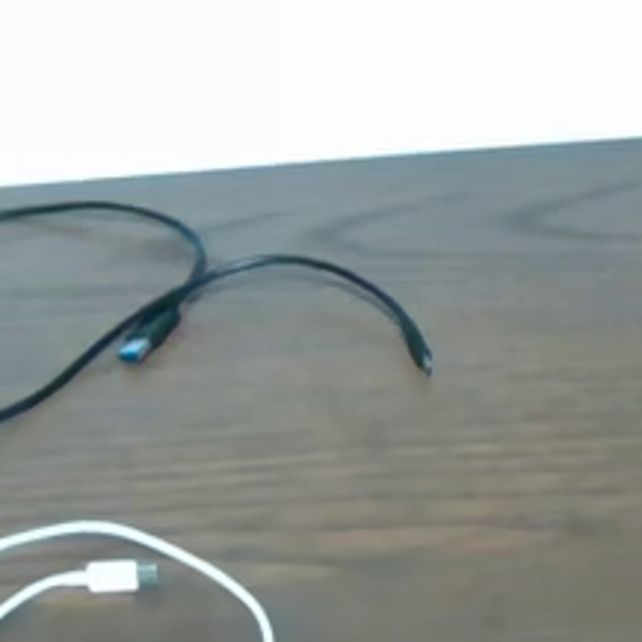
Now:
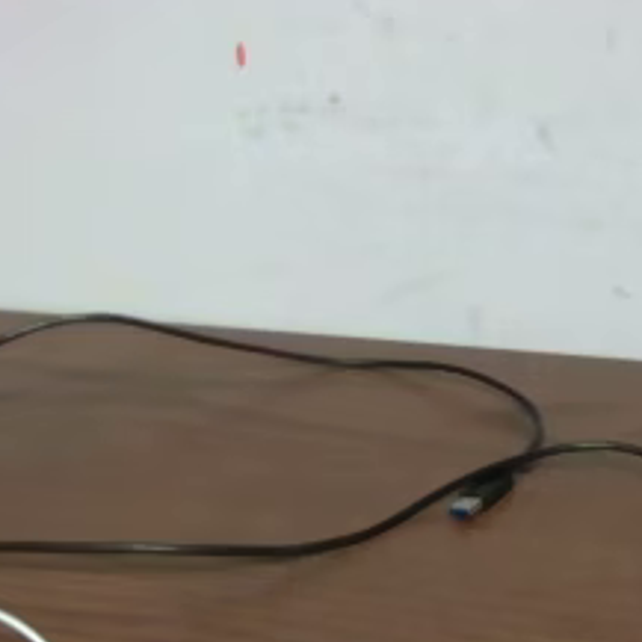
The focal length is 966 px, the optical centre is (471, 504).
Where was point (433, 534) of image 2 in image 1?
[105, 383]
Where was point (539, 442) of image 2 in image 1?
[202, 267]
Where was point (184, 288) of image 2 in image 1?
out of view
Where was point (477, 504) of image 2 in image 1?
[145, 344]
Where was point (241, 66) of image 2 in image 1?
out of view
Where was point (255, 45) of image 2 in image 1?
out of view
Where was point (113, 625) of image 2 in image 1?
out of view
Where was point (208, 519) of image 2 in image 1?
out of view
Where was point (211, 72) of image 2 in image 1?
out of view
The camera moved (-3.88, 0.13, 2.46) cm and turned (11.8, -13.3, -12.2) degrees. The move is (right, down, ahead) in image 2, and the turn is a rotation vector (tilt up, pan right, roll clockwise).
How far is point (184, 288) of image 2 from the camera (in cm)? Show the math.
Same point in image 1: out of view, so can't triangulate
Depth by eye ≈ 62.0 cm
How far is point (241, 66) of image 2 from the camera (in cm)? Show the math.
Same point in image 1: out of view, so can't triangulate
Depth by eye ≈ 54.7 cm
